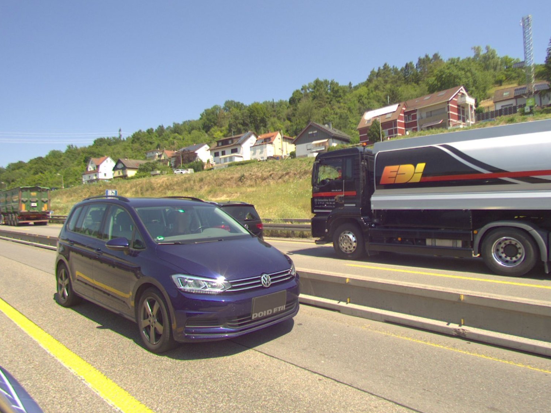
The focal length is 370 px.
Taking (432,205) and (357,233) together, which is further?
(357,233)

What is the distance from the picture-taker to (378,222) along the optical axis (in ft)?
31.3

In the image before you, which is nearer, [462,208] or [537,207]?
[537,207]

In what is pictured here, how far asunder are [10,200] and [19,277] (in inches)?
1462

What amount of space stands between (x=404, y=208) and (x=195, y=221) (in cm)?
509

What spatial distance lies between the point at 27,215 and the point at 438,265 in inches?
1528

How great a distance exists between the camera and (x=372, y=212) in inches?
368

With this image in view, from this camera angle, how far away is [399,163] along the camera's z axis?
29.6ft

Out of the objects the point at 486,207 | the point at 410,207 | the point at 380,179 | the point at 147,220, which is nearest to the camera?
the point at 147,220

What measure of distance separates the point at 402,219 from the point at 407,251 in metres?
0.76

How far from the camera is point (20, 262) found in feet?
36.0

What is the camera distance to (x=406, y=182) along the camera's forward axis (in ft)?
28.5

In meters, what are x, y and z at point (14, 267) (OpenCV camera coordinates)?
(-6.85, 1.55, 10.15)

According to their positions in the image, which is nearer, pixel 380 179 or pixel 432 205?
pixel 432 205

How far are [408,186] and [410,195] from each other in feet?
0.73

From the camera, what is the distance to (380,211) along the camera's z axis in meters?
9.21

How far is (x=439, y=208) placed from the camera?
317 inches

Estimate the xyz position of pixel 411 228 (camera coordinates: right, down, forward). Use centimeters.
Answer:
(330, 51, 866)

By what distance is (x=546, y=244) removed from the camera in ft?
22.3

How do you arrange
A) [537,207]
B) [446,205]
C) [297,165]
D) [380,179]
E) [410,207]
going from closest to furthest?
[537,207]
[446,205]
[410,207]
[380,179]
[297,165]

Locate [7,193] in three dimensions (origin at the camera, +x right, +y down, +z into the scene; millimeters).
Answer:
(-27510, -1277, 39676)

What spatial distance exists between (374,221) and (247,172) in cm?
6065

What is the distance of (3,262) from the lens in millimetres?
11129
